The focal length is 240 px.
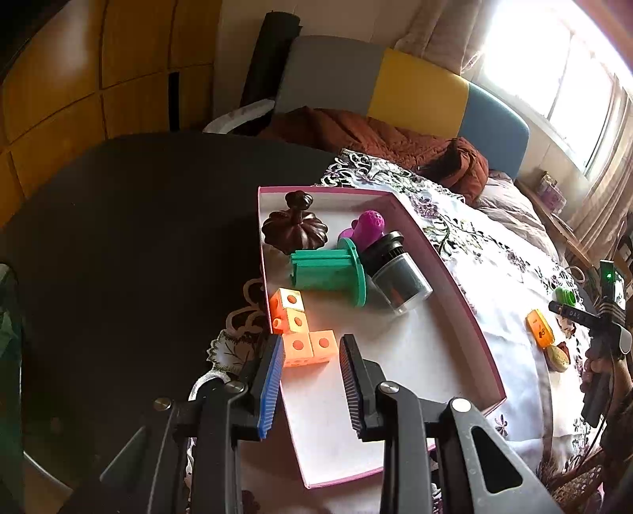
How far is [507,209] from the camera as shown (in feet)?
1.81

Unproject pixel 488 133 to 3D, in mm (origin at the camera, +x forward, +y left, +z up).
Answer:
(676, -738, 595)

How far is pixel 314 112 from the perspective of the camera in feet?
2.24

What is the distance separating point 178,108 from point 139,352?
1140mm

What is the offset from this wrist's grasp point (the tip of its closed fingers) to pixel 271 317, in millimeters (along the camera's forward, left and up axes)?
(50, 29, 4)

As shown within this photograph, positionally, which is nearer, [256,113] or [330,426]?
[330,426]

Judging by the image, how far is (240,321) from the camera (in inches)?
7.70

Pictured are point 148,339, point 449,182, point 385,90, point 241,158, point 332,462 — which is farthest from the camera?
point 385,90

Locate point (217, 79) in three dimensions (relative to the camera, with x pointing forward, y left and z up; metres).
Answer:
(0.954, 0.522, 1.099)

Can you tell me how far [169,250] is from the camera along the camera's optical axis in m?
0.23

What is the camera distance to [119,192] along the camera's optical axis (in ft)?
0.93

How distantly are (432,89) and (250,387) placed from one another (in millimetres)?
1067

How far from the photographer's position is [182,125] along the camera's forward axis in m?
0.90

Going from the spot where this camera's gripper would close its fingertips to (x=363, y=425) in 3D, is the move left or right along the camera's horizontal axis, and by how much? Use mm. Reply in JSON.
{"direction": "right", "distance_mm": 17}

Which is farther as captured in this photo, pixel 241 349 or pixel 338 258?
pixel 338 258

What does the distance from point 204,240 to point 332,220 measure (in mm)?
154

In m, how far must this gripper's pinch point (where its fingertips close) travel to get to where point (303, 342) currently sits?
0.04

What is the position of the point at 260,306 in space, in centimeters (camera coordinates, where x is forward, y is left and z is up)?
(20.7, 4.4, -2.7)

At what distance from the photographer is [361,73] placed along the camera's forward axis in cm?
67.7

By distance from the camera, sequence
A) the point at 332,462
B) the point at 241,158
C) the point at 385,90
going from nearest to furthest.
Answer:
1. the point at 332,462
2. the point at 241,158
3. the point at 385,90

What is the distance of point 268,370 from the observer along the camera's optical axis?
3.45 inches

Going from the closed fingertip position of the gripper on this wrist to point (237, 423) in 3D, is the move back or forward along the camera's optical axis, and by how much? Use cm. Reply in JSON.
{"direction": "back", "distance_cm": 6.8}

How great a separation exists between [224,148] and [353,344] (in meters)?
0.45

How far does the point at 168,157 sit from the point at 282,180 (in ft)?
0.78

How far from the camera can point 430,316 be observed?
225 millimetres

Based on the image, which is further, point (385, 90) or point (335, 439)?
point (385, 90)

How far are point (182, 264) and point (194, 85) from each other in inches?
46.99
